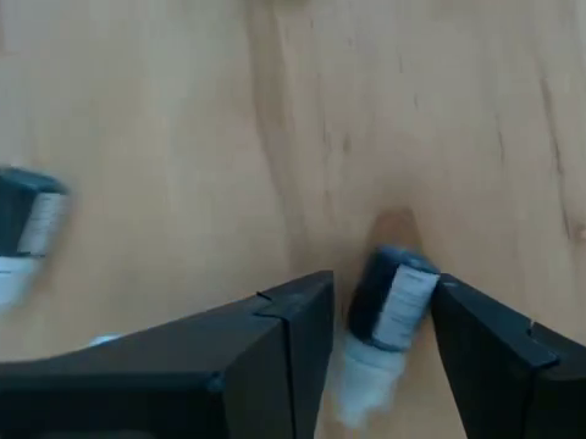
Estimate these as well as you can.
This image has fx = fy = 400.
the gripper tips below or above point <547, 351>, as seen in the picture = above
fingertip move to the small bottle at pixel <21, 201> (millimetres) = 105 left / 21 up / 12 forward
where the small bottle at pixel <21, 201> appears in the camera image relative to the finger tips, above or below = above
